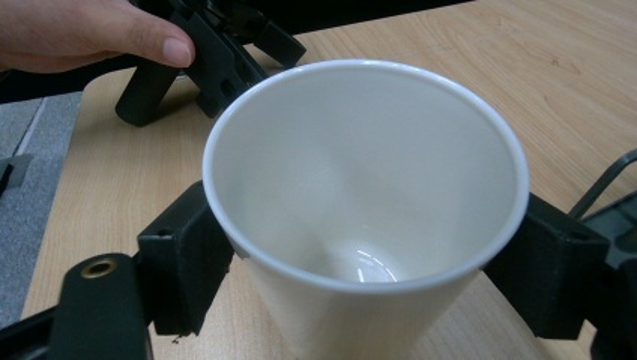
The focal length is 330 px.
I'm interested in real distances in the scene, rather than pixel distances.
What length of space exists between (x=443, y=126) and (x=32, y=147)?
157.8 centimetres

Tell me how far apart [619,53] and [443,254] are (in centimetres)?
33.4

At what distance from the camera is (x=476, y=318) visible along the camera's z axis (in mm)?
146

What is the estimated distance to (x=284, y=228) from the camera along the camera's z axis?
0.370 feet

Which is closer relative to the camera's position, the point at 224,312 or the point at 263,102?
the point at 263,102

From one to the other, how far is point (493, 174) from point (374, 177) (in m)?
0.042

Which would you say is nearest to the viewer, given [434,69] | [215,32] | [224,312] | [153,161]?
[224,312]

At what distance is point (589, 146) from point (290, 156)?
0.224 m

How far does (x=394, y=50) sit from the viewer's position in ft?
1.033

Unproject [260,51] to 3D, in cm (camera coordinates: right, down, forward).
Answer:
(-5.3, -12.0, 30.4)

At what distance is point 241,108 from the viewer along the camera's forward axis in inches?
3.15

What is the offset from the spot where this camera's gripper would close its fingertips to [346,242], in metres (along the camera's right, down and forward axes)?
(0.003, 0.020, 0.025)

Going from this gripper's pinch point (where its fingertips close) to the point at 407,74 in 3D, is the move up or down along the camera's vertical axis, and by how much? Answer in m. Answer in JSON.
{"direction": "up", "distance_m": 0.035}

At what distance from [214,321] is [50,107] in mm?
1684

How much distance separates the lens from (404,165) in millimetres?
100

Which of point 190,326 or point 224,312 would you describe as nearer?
point 190,326

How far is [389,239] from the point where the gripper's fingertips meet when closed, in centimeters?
2.9

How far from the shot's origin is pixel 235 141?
0.265ft

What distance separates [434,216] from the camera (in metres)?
0.097

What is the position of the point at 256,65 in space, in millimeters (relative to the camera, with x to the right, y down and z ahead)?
(-37, -68, 194)

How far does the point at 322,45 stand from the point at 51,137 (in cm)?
138.0

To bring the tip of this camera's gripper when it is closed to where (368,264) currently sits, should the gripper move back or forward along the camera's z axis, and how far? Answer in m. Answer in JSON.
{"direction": "forward", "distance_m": 0.022}

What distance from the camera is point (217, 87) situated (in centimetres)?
18.3

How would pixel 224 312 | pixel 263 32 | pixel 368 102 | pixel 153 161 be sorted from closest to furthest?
pixel 368 102 → pixel 224 312 → pixel 153 161 → pixel 263 32

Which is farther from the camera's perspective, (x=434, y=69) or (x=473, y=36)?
(x=473, y=36)

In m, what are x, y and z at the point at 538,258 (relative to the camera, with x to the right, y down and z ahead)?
(0.048, 0.017, 0.070)

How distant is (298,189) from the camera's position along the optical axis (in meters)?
0.109
